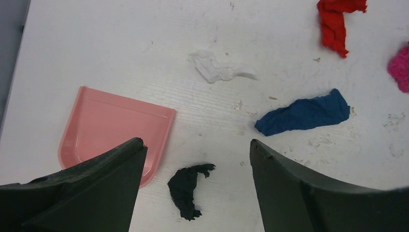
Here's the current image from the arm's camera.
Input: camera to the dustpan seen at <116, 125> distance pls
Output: About 31.4 centimetres
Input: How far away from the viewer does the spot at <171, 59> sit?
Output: About 31.9 centimetres
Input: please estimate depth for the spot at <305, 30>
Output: About 32.2 centimetres
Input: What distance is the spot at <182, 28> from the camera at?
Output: About 32.0 centimetres
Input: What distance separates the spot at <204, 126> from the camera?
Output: About 31.7 centimetres
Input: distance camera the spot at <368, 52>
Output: About 32.3 centimetres
